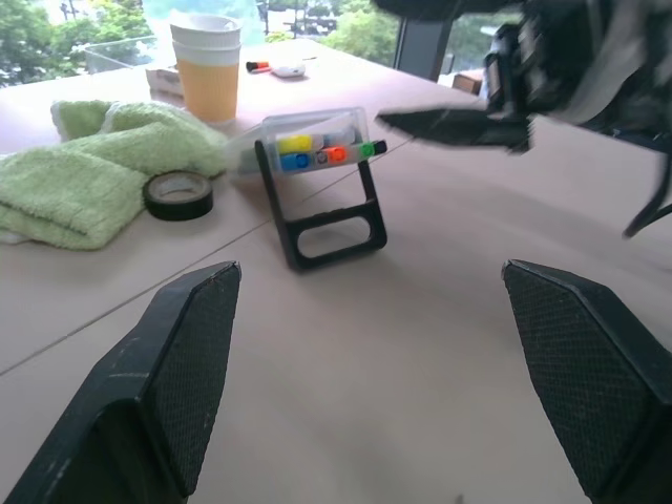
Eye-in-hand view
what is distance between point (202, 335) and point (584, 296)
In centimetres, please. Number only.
6.8
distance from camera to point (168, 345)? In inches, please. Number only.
2.5
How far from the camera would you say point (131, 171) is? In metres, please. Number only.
0.309
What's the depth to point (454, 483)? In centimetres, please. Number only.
18.3
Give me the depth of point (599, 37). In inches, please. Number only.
7.0
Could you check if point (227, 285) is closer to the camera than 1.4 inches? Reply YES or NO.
NO
